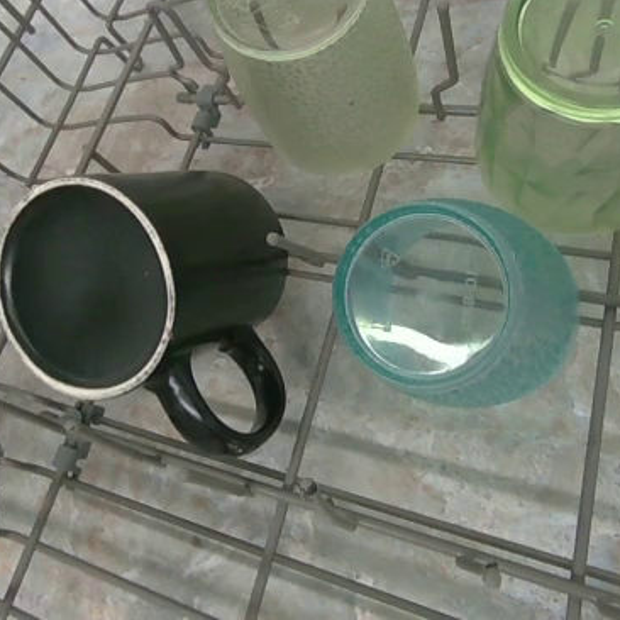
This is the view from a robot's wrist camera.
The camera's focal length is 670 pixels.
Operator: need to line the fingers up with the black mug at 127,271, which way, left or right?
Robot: Left
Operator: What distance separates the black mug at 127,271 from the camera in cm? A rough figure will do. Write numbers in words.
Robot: Twenty-three centimetres
